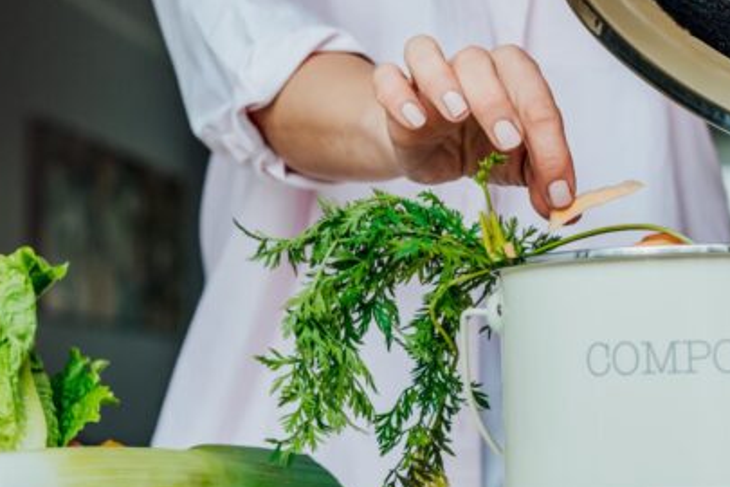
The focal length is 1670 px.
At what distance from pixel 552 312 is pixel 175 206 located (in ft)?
23.5

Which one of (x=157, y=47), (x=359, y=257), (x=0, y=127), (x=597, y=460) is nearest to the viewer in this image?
(x=597, y=460)

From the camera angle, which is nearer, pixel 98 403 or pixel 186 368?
pixel 98 403

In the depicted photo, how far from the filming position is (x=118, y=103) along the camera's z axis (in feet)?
23.4

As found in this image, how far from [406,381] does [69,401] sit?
0.47 metres

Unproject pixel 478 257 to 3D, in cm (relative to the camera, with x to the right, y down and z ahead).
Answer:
(5, 1, 79)

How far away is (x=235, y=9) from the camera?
1.16 metres

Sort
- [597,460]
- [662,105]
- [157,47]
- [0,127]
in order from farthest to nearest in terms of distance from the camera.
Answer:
[157,47] → [0,127] → [662,105] → [597,460]

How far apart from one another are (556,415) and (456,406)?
14cm

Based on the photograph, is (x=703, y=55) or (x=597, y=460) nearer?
(x=597, y=460)

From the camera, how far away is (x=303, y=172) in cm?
115

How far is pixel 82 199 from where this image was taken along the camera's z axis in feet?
22.1

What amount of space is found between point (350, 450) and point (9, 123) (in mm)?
5113

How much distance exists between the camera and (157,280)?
7442 millimetres

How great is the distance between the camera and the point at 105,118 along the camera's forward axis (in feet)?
23.1

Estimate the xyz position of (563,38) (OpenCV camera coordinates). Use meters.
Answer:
(0.17, -0.17, 1.38)

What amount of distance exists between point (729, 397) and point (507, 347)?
0.11 metres

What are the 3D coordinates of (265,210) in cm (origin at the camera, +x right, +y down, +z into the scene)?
(-8, -3, 138)

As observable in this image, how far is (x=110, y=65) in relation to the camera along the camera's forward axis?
705 centimetres

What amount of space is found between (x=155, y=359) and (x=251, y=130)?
6397 millimetres

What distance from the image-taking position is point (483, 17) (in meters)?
1.37

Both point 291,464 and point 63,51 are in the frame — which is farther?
point 63,51

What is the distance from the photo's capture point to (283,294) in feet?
4.54
